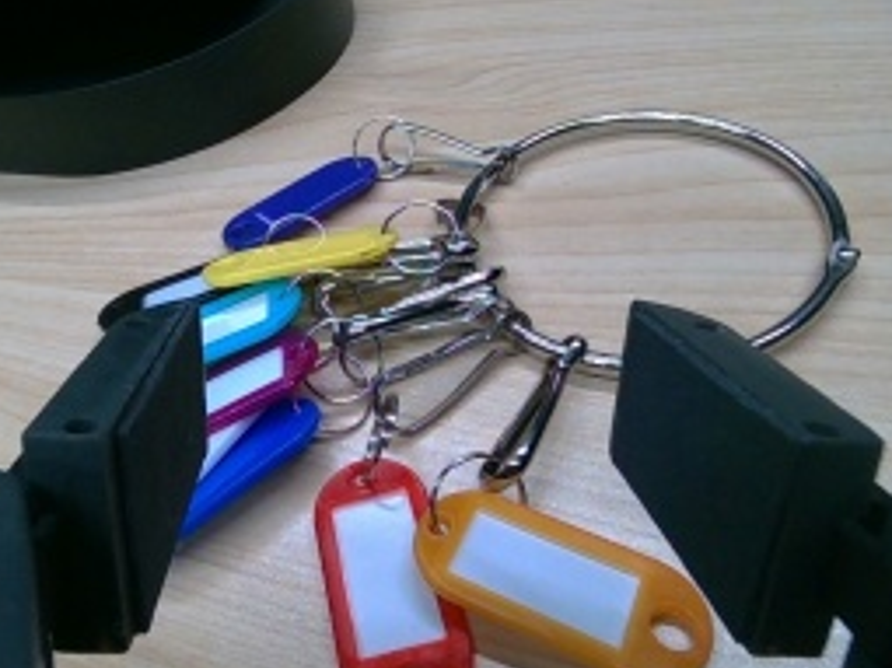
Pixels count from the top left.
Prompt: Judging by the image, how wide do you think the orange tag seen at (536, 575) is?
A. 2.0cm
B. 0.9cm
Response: A

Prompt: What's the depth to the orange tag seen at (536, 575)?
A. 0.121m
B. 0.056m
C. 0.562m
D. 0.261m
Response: A

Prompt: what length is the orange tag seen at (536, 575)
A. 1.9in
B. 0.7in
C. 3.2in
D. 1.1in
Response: A

